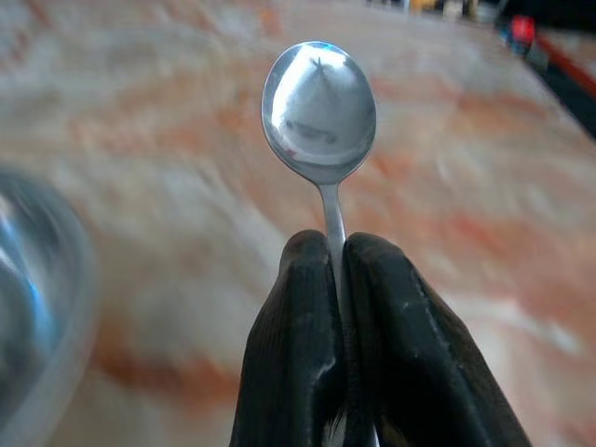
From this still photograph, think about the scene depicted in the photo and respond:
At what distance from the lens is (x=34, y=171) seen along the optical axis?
217 mm

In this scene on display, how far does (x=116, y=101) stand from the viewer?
28.8 cm

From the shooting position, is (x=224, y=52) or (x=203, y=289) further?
(x=224, y=52)

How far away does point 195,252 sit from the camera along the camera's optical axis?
18.9cm

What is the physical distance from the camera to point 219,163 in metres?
0.24

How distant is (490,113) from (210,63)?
271 mm

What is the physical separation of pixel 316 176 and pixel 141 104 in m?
0.22

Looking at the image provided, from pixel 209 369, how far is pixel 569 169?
0.31m

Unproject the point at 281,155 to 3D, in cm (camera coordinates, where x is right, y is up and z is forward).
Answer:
(-0.5, 2.3, 13.3)

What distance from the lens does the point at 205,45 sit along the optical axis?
1.283 feet

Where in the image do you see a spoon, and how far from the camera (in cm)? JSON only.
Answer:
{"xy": [319, 101], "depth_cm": 13.1}

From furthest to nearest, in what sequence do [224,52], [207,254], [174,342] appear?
[224,52]
[207,254]
[174,342]

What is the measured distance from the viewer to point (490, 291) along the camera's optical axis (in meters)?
0.19

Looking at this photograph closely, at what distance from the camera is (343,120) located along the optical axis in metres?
0.13

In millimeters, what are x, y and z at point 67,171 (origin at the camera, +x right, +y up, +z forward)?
(-136, 29, 221)

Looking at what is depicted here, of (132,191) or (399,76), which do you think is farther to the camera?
(399,76)

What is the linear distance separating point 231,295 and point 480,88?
14.26 inches

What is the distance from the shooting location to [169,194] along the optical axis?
218mm
